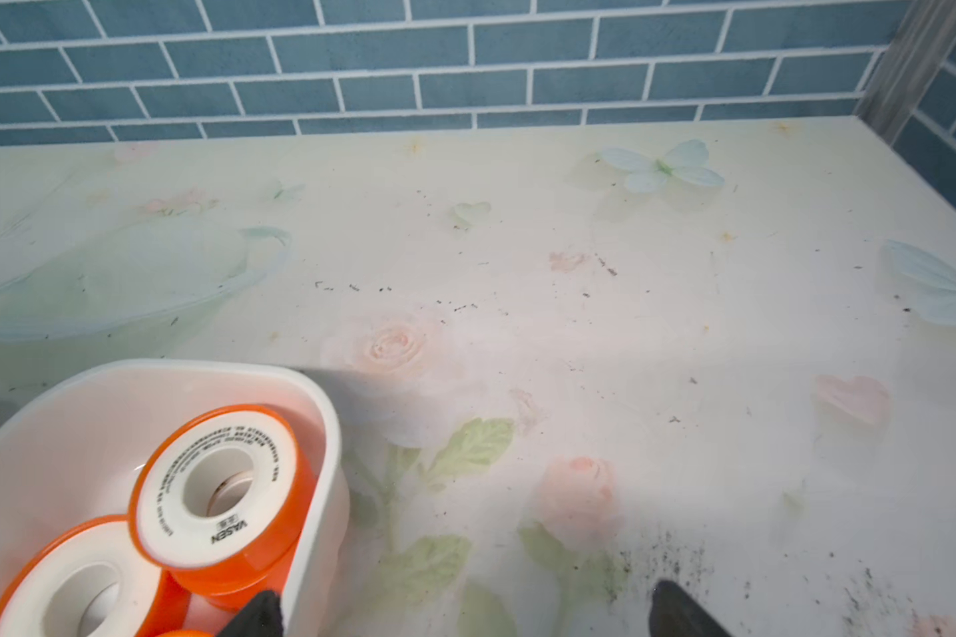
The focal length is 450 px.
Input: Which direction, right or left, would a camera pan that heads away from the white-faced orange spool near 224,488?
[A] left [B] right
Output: [B] right
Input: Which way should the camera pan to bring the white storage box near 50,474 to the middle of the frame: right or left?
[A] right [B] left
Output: [B] left
